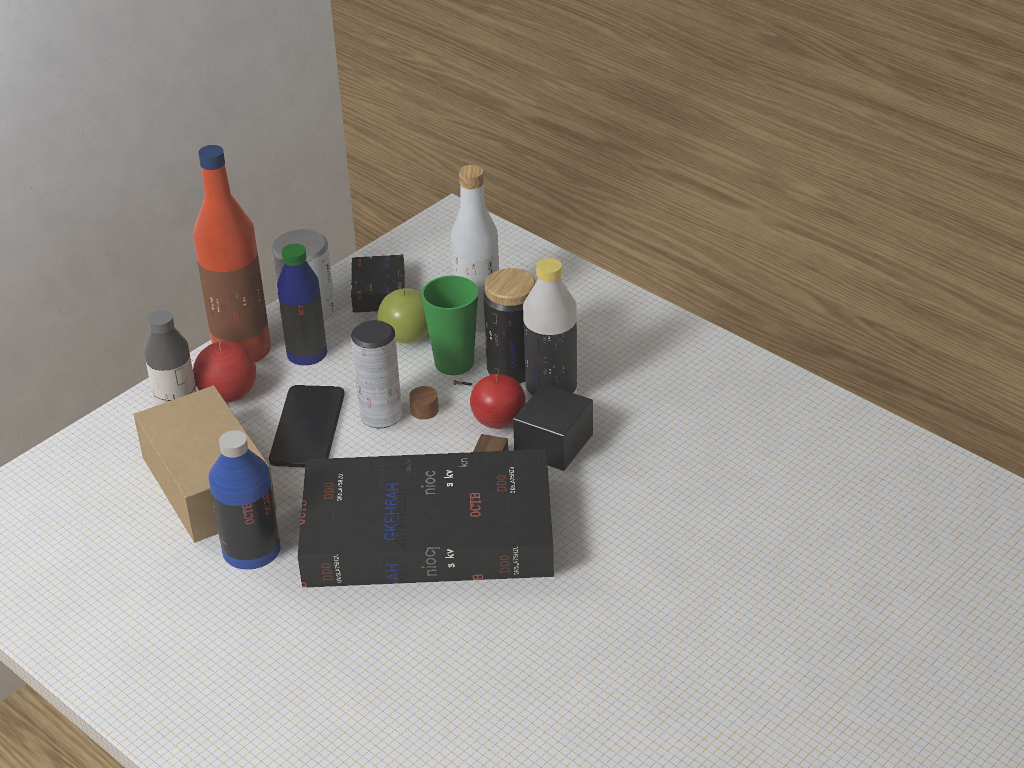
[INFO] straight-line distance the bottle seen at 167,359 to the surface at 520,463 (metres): 0.4
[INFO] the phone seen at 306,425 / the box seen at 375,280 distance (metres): 0.3
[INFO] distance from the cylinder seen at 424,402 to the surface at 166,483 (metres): 0.3
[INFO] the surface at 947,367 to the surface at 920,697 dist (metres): 1.5
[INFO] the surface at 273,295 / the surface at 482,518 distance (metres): 0.9
